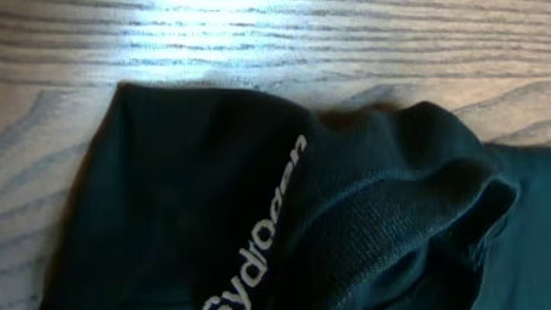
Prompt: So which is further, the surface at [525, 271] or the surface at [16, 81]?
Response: surface at [525, 271]

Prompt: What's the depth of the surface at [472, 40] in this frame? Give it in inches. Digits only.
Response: 7.3

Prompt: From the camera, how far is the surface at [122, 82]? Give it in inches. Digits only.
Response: 5.8

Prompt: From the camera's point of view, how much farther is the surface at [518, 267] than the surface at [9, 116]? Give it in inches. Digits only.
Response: 3.5

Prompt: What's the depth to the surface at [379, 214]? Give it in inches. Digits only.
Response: 4.3

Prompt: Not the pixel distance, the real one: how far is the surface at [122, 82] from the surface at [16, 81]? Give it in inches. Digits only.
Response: 1.1

